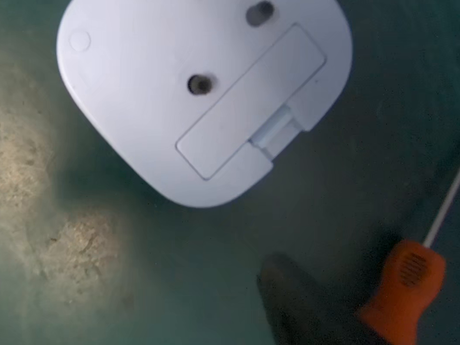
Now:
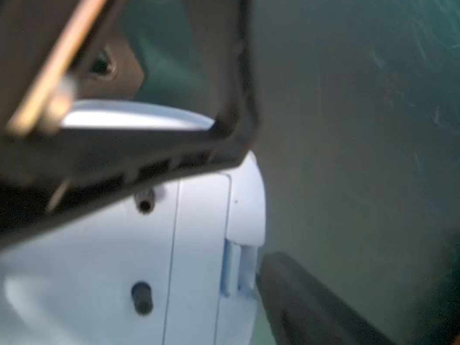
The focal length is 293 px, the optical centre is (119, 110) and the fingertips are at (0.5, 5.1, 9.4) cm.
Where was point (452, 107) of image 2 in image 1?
[394, 103]
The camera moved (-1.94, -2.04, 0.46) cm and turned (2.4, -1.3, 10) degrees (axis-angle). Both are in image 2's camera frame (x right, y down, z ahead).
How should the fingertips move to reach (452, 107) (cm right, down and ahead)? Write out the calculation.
Same point in image 1: (394, 103)
Lens distortion: small
Without the rotation = (394, 103) rotated by (-2.4, 1.3, -10) degrees = (401, 66)
Disparity in x = 401 - 452 = -51 px
Pixels from centre = 401 - 119 = 282 px
Depth = (focal length * move right - pixels from centre * move ahead) / disparity = (293 * (-1.94) - 282 * 0.46) / (-51) = (-568.42 - 129.72) / (-51) = -698.14 / (-51) = 13.7 cm
Right of the camera = (x - centre x) * depth / focal length = (452 - 119) * 13.7 / 293 = 15.6 cm
Down from the camera = (y - centre y) * depth / focal length = (107 - 110) * 13.7 / 293 = -0.1 cm
Offset = (right, down, depth) - fingertips = (15.6, -0.1, 13.7) - (0.5, 5.1, 9.4) = (15.1, -5.2, 4.3) cm
Is that point where the fingertips would close? no
